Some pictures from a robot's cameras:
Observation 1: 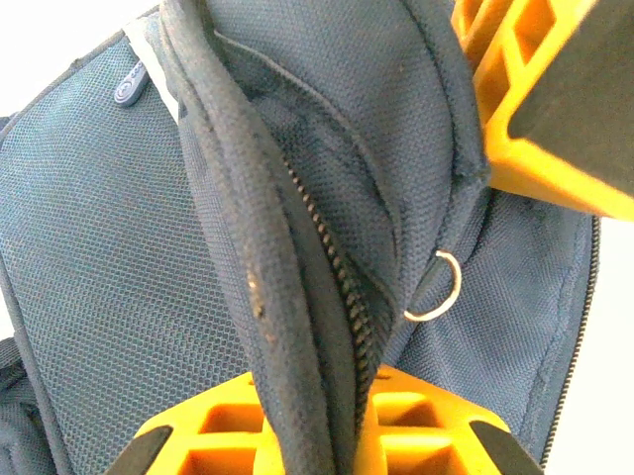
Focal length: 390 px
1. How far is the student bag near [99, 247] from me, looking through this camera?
About 14.2 centimeters
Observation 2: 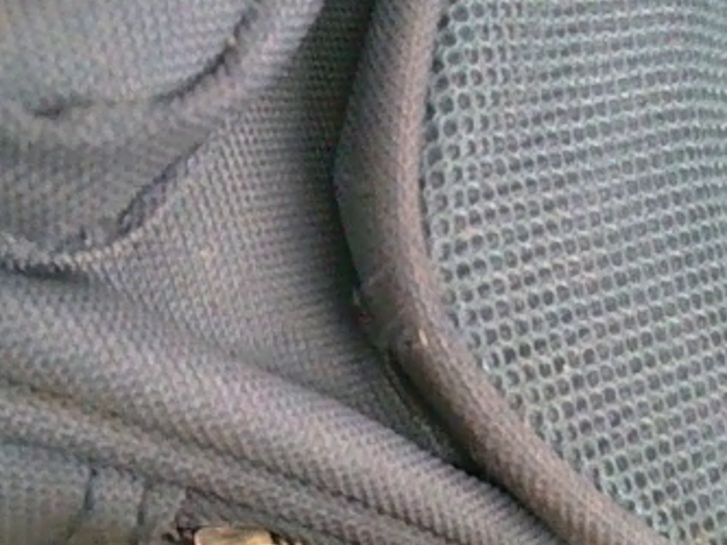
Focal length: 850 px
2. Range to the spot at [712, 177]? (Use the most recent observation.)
About 11.4 centimeters
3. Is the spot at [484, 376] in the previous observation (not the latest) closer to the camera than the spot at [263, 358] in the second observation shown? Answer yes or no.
No
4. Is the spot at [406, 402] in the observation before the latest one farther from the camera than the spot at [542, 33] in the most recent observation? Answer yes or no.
No
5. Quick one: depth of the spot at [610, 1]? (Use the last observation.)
About 10.5 centimeters
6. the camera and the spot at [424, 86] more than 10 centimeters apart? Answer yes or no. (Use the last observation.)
No
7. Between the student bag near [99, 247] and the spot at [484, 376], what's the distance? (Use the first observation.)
About 14.5 centimeters
